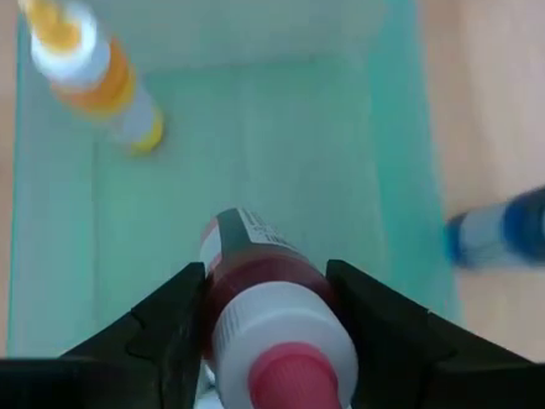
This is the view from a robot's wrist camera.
**Question:** Estimate how far from the lens the white collar seen at [270, 320] is. Use m. A rough figure will do.
**Answer:** That's 0.07 meters.

**Question:** Would you say the red food coloring bottle seen at [260, 281] or the point at [132, 179] is farther from the camera?
**Answer:** The point at [132, 179], by depth.

**Question:** How far does the camera sit from the point at [452, 12] in m? A rough figure will do.
**Answer:** Estimated at 0.26 meters.

